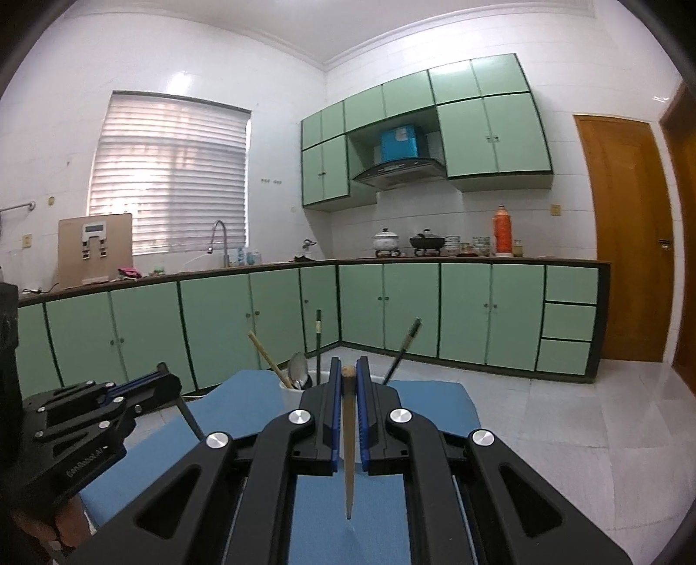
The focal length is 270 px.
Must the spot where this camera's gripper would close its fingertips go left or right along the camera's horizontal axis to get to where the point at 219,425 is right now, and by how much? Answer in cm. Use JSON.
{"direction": "left", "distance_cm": 25.0}

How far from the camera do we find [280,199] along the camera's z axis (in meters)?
2.48

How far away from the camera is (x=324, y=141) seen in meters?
2.38

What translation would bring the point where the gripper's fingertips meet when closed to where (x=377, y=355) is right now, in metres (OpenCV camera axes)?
(0.246, 0.453, 2.036)

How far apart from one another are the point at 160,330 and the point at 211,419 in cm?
112.0

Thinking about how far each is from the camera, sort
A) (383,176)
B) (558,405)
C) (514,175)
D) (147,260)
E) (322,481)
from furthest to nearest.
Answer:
(383,176), (147,260), (514,175), (558,405), (322,481)

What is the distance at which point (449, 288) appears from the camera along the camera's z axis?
1.75m

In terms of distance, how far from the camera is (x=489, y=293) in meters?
1.56

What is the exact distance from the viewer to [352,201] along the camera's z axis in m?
2.58

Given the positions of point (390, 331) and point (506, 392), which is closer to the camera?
point (506, 392)

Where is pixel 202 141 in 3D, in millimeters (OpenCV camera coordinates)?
(-1255, -1340, 1761)

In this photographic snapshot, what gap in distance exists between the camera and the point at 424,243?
6.595 feet

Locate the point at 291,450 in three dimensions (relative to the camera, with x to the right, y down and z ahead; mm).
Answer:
(-16, 44, 67)

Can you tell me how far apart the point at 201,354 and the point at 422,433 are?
168.0 centimetres

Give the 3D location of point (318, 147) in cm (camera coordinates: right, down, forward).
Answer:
(-30.0, -152.7, 243.4)

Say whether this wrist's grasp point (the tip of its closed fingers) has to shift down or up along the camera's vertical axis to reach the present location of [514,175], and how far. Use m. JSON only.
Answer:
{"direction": "up", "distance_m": 0.861}

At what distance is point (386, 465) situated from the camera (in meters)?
0.07

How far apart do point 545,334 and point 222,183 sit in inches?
106.79

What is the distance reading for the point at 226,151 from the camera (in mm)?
1962

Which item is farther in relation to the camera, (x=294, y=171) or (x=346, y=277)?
(x=294, y=171)

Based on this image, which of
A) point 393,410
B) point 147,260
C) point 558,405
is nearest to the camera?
point 393,410

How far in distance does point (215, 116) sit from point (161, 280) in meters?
1.66

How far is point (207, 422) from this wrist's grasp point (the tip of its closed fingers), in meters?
0.47

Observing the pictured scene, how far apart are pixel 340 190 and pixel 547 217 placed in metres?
1.84

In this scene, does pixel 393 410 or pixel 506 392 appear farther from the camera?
pixel 506 392

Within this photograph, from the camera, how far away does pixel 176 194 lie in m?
1.68

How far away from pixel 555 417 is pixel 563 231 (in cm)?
142.8
